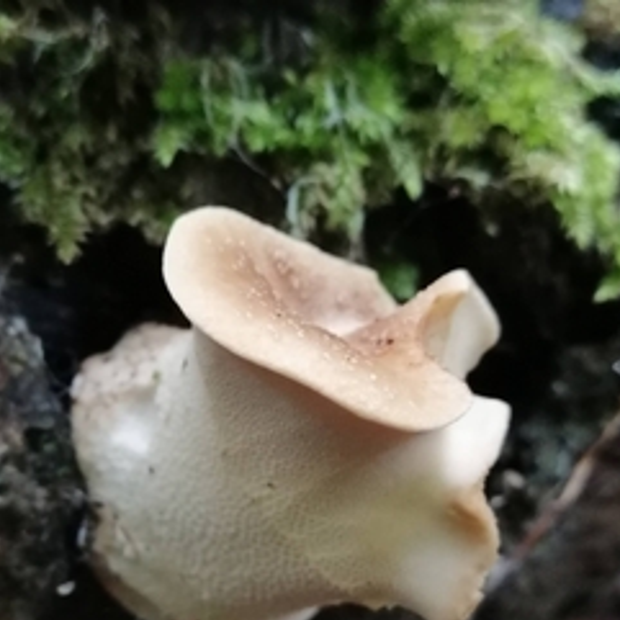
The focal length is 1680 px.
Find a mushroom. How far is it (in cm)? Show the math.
Location: (289, 441)
Edge pixels: (83, 472), (505, 415)
Apparent span = √((505 - 83)² + (472 - 415)²) = 426 px
True span ≈ 4.8 cm
Distance from the camera = focal length · true span / apparent span = 1680 · 4.8 / 426 = 18.9 cm
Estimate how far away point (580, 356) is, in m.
0.225
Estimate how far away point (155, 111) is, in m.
0.212
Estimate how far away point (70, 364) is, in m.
0.212
